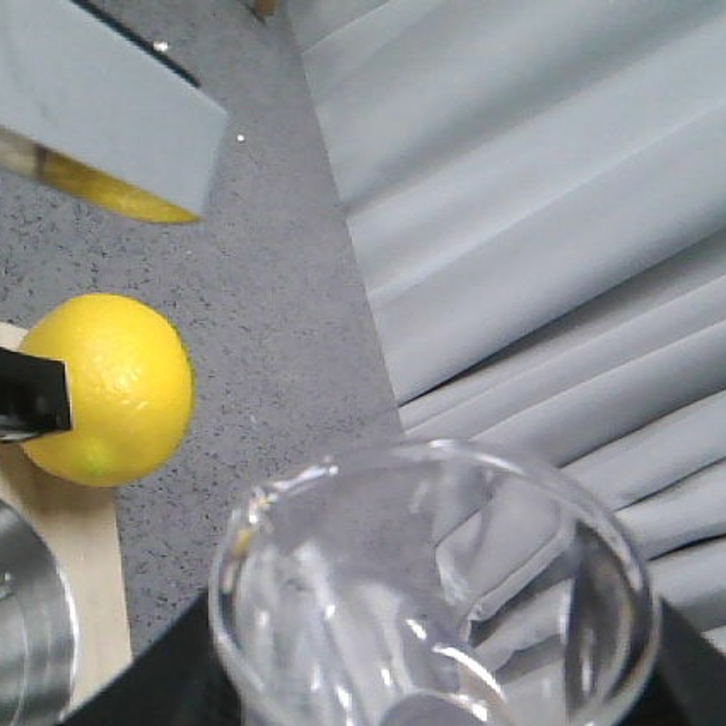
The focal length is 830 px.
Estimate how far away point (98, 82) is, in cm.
11.8
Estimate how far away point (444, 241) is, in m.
0.71
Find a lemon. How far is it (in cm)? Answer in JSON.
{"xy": [122, 351], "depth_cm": 30.5}
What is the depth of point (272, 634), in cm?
10.6
